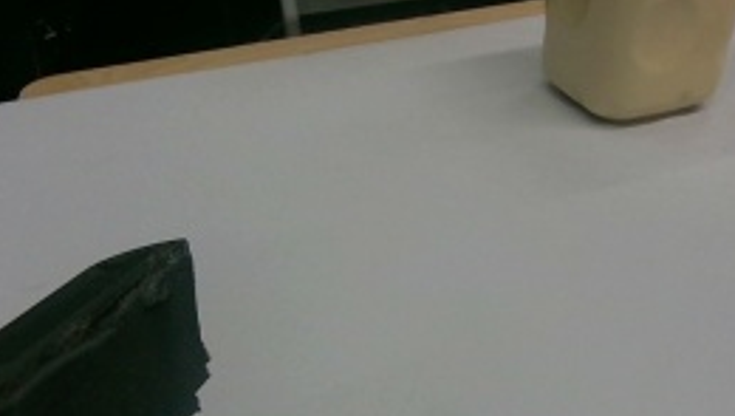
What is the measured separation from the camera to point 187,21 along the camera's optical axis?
5.460ft

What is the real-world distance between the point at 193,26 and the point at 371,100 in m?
1.435

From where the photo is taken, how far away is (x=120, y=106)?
387 mm

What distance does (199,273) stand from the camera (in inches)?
9.81

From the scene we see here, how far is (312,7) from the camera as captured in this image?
1.729m

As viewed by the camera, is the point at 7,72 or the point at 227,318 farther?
the point at 7,72

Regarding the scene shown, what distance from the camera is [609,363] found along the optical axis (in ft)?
0.626

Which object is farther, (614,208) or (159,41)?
(159,41)

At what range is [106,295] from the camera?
74mm

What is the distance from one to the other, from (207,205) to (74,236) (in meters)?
0.055

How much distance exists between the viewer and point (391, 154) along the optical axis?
31.4 centimetres

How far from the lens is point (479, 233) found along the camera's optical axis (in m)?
0.255

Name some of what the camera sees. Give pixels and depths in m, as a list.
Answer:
- cup (645, 4): 0.280 m

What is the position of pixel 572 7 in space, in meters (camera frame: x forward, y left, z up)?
(0.319, -0.109, 0.106)

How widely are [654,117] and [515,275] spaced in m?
0.160

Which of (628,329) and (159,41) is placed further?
(159,41)

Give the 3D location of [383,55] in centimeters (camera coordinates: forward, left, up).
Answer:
(42.9, -1.2, 10.4)

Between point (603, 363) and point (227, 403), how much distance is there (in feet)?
0.398
